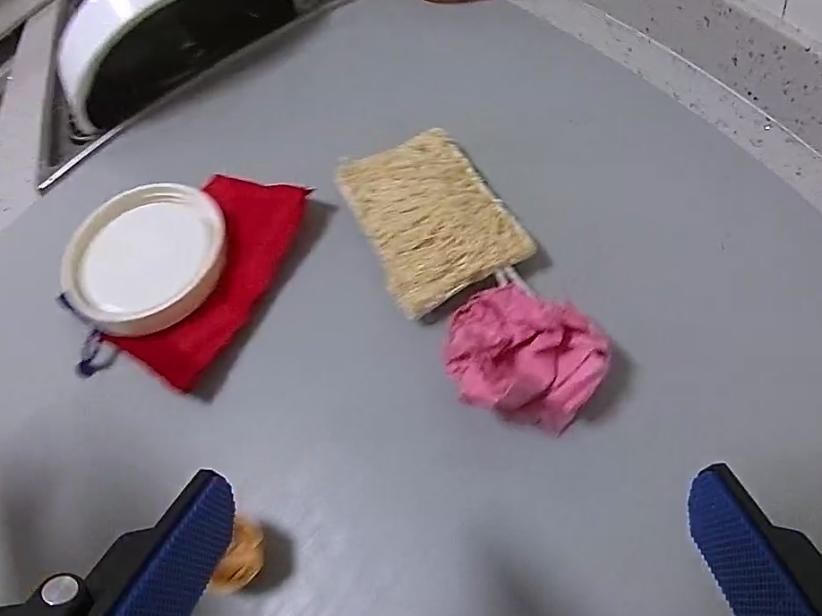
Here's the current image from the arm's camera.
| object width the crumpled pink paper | 4.5 cm |
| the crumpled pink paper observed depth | 20.3 cm |
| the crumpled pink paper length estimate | 6.4 cm |
